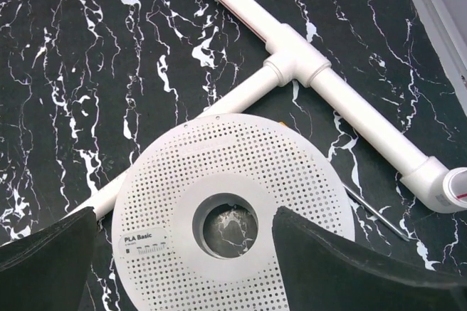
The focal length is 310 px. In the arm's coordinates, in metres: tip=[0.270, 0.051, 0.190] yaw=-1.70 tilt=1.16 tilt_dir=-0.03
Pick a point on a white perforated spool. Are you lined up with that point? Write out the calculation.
White perforated spool: pixel (208, 298)
Going straight down, the gripper lands at: (222, 237)
Offset right in the picture ~ -0.005 m
Offset up in the picture ~ -0.051 m
Picture right, in the arm's axes = (cos(yaw), sin(yaw)) = (cos(-1.70), sin(-1.70)) = (-0.129, -0.992)
Picture up, in the arm's axes = (-sin(yaw), cos(yaw)) = (0.992, -0.129)
Move = offset right * picture right + offset up * picture up = -0.005 * (-0.129, -0.992) + (-0.051) * (0.992, -0.129) = (-0.050, 0.012) m
Goal = tip + move = (0.270, 0.051) + (-0.050, 0.012) = (0.220, 0.063) m
Length of the move = sqrt((-0.050)**2 + 0.012**2) = 0.051 m
Lined up (within 0.02 m)? 0.051 >= 0.02, so no
